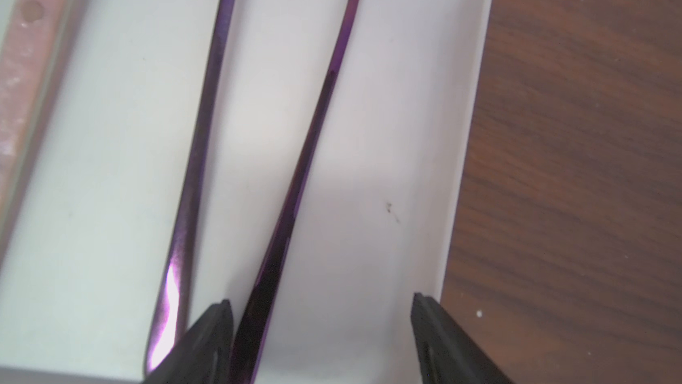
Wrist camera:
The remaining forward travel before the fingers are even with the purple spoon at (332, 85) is 4.5 cm.
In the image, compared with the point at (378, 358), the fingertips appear higher.
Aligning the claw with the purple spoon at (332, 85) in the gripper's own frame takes 0.6 cm right and 6.5 cm up.
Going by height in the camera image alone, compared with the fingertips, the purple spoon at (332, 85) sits higher.
